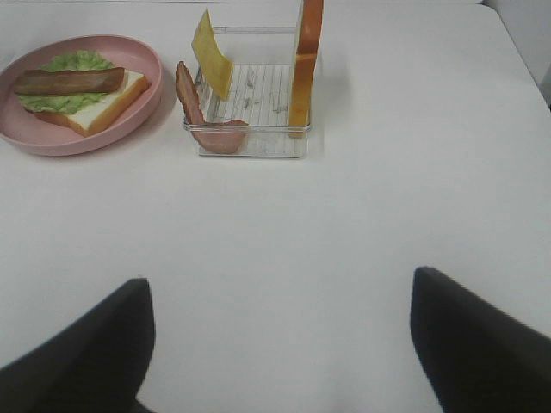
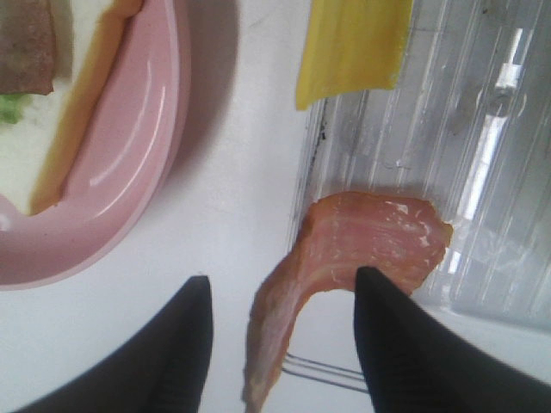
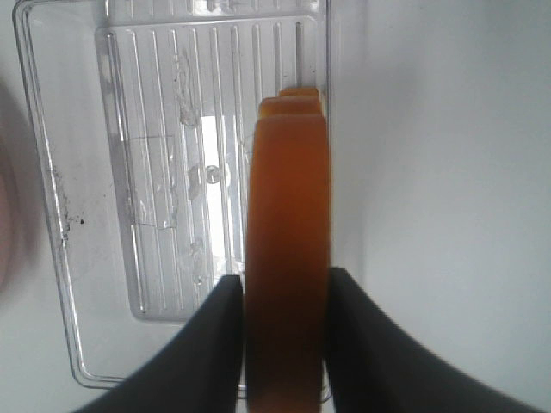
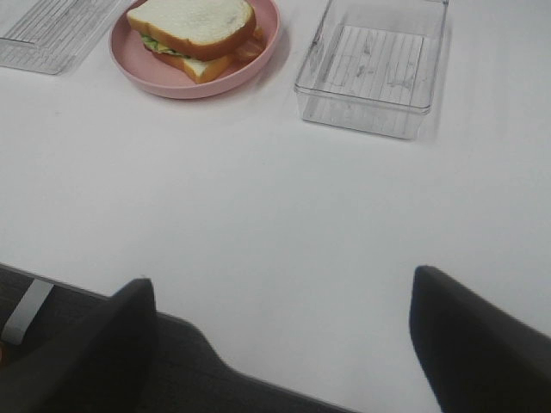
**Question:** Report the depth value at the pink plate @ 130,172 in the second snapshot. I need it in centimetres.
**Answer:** 19.0 centimetres or so.

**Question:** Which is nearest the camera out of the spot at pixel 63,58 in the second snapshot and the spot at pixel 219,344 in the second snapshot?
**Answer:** The spot at pixel 63,58 in the second snapshot is nearer.

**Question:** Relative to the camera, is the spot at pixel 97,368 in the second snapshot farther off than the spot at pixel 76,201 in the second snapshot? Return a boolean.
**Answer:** false

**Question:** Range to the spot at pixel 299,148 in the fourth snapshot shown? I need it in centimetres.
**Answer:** About 43.9 centimetres.

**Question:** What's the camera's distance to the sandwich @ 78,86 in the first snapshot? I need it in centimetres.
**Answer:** Estimated at 49.7 centimetres.

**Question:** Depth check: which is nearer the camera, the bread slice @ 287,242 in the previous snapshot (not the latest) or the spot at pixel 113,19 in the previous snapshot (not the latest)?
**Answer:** The bread slice @ 287,242 in the previous snapshot (not the latest) is closest.

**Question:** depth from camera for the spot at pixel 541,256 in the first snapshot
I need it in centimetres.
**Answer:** Roughly 38.5 centimetres.

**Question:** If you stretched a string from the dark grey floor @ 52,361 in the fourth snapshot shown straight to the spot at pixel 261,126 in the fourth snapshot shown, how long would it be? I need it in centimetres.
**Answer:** It comes to 39.4 centimetres.

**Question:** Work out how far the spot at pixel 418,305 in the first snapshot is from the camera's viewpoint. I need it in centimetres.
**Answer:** 11.4 centimetres from the camera.

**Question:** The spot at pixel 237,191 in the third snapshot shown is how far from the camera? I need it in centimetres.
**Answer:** Maybe 24.4 centimetres.

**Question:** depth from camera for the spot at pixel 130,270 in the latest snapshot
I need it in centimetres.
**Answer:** Its depth is about 37.1 centimetres.

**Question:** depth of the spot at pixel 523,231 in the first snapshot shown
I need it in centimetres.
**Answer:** Close to 40.2 centimetres.

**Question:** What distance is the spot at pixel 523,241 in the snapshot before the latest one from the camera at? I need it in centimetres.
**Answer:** I'd estimate 22.7 centimetres.

